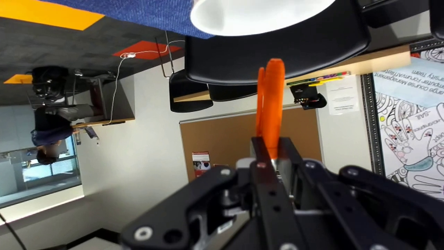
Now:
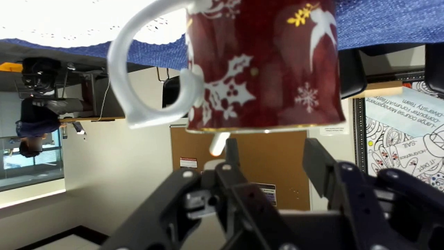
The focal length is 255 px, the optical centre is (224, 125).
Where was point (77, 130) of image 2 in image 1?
[90, 135]
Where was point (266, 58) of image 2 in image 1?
moved
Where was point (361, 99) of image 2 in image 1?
[369, 75]
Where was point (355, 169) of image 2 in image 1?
on the gripper
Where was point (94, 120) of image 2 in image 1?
[105, 123]
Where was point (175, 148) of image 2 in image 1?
[186, 143]
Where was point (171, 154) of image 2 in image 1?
[183, 150]
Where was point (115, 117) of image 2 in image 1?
[125, 118]
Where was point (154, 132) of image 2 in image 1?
[164, 130]
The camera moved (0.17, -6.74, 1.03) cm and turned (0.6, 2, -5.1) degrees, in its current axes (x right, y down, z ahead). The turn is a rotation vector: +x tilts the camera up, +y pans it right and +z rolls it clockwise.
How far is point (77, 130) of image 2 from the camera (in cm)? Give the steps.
In image 1: (90, 135)
Lens distortion: small
With the camera's turn undone = (90, 135) rotated by (-0.6, -2, 5.1) degrees = (78, 125)
Shift in y = 125 - 130 = -5 px, too small to triangulate
Depth ~ 398.2 cm
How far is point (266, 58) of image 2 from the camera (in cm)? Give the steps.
In image 1: it moved, so can't triangulate
Depth ~ 10.2 cm
